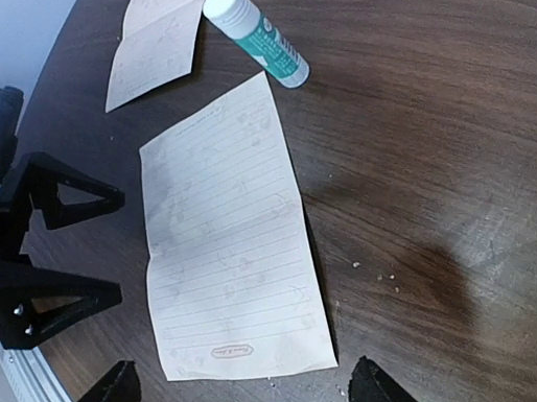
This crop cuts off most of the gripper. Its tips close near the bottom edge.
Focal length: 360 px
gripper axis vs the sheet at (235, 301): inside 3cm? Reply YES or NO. NO
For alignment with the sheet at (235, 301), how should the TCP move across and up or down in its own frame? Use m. 0.004m left, 0.070m down
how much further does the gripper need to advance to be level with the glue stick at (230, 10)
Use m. roughly 0.126m
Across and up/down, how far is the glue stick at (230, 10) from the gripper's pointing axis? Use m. 0.006m left, 0.107m up
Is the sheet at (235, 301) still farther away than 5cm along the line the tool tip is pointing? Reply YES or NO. YES
